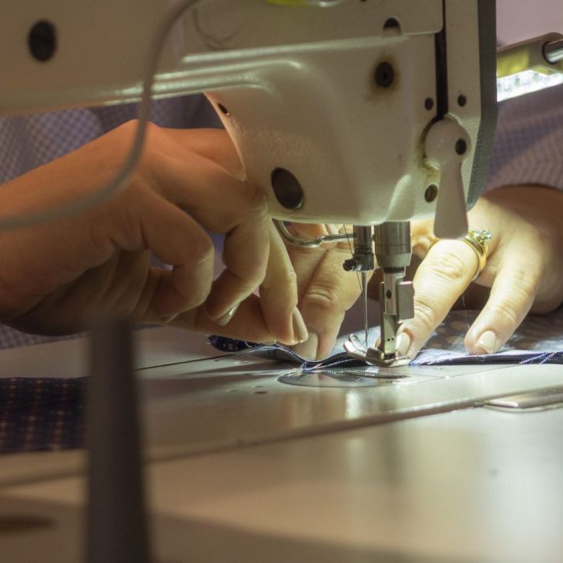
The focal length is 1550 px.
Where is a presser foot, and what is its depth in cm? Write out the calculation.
Pixel: (375, 355)
Edge pixels: (344, 347), (408, 363)
Apparent span = sqrt((408 - 344)^2 + (363 - 347)^2) = 66 px
Real span: about 2.5 cm
Distance from the camera = focal length * real span / apparent span = 1550 * 2.5 / 66 = 58.7 cm
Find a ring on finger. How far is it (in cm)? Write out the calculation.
Pixel: (479, 246)
Edge pixels: (476, 230), (477, 279)
Apparent span = sqrt((477 - 476)^2 + (279 - 230)^2) = 49 px
Real span: about 2.2 cm
Distance from the camera = focal length * real span / apparent span = 1550 * 2.2 / 49 = 69.6 cm
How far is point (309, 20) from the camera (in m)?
0.527
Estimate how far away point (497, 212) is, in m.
0.717
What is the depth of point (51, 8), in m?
0.507
